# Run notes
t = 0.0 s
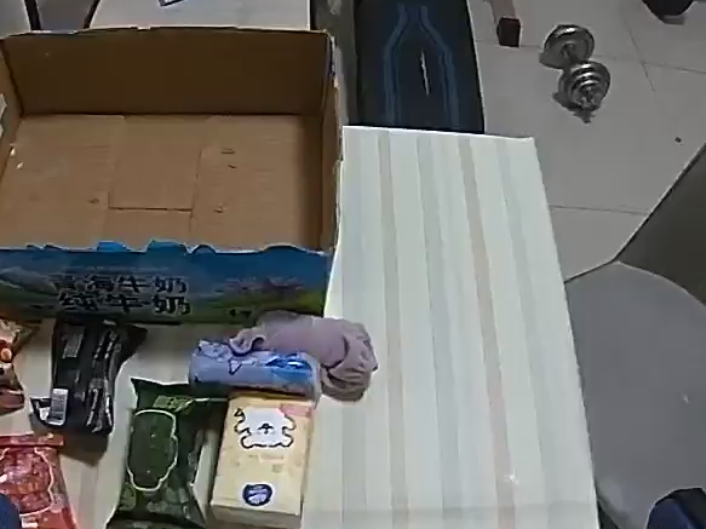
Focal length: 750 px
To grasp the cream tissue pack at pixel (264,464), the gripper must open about 6.3 cm.
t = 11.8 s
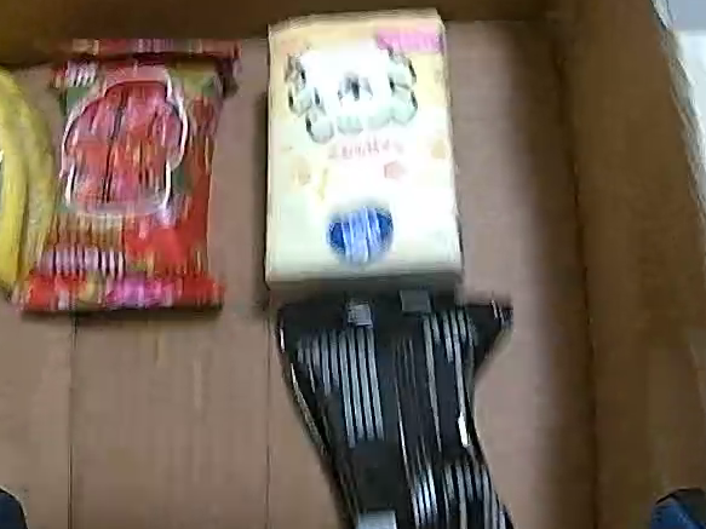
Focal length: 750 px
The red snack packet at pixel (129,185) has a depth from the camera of 25.6 cm.
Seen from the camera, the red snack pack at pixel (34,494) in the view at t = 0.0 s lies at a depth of 49.0 cm.
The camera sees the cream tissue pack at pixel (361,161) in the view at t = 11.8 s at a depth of 22.9 cm.
